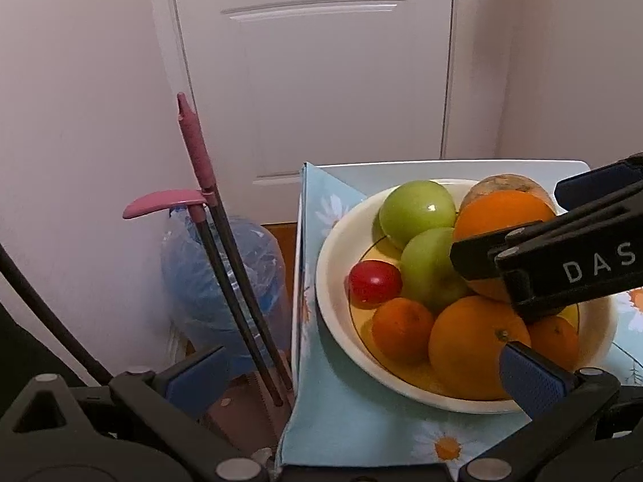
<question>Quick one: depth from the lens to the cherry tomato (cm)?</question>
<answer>26.8 centimeters</answer>
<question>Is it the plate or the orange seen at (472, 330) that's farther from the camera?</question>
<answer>The plate</answer>
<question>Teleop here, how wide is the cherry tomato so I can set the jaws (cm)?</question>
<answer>3.5 centimeters</answer>
